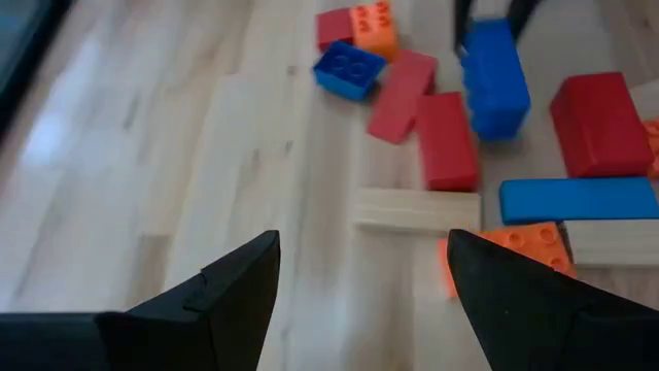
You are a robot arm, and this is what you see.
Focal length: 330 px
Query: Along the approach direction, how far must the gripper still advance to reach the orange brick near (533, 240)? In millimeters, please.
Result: 62
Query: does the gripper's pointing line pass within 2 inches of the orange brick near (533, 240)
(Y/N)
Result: N.
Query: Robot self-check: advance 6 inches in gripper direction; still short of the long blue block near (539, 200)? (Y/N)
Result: N.
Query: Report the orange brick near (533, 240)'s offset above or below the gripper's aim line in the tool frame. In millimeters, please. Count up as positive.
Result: -32
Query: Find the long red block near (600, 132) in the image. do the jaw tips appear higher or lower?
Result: Lower.
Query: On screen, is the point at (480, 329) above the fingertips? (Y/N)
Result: N.
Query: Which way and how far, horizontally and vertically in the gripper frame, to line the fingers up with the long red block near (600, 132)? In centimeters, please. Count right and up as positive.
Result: (14.0, 2.2)
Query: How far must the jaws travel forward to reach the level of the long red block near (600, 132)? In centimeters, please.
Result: 8.8
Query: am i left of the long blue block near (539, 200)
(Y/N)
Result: Y.
